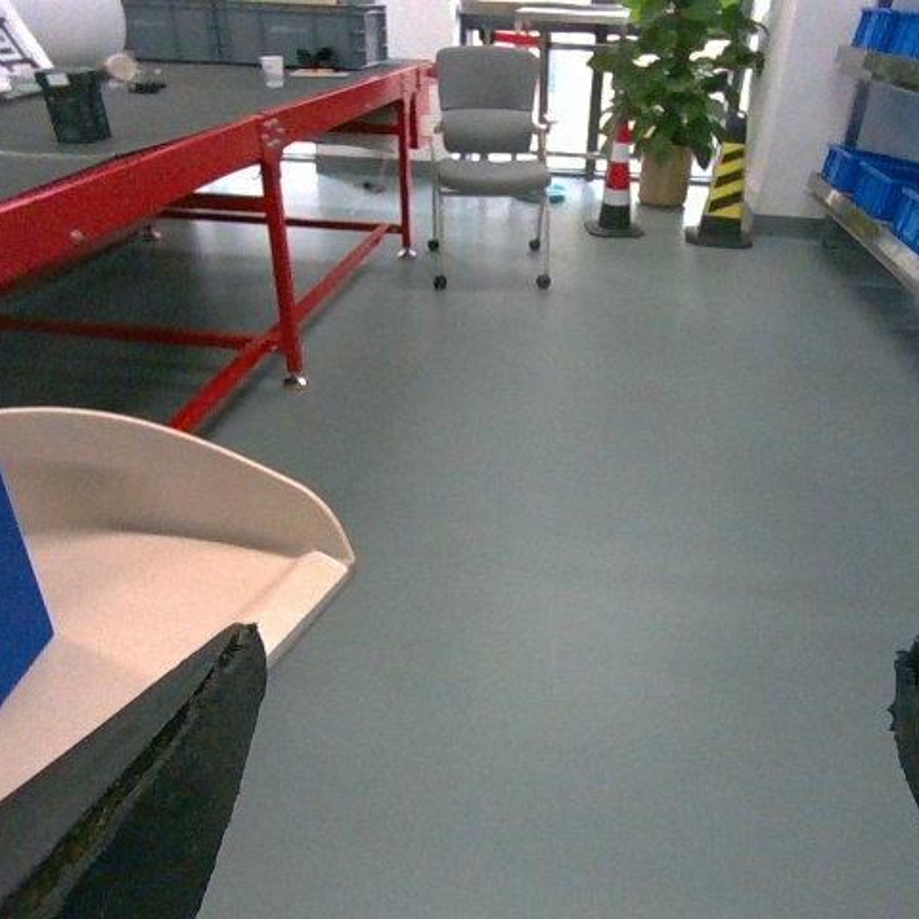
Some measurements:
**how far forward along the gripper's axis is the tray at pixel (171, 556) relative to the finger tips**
0.185 meters.

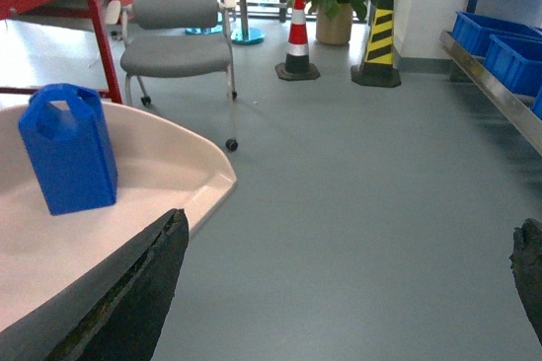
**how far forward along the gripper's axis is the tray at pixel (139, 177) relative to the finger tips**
0.192 meters.

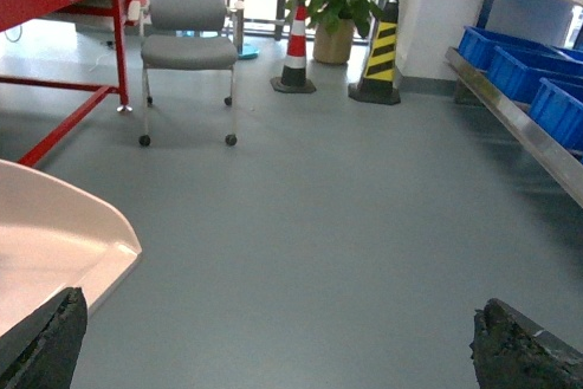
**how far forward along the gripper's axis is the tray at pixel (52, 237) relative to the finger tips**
0.198 meters.

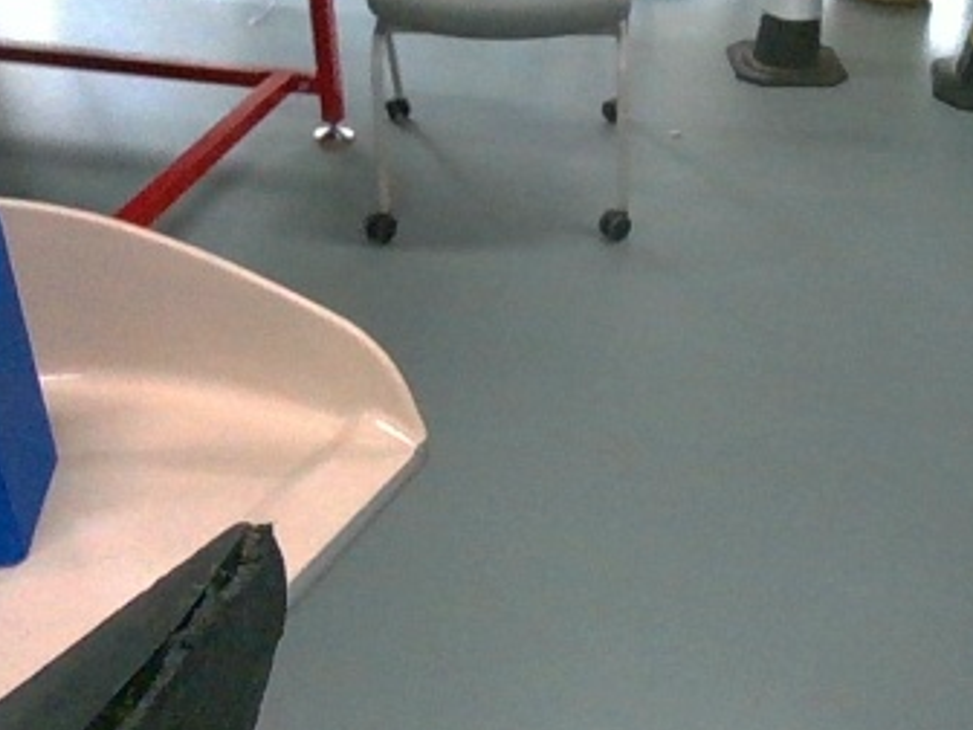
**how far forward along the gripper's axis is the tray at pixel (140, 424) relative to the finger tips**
0.178 meters.

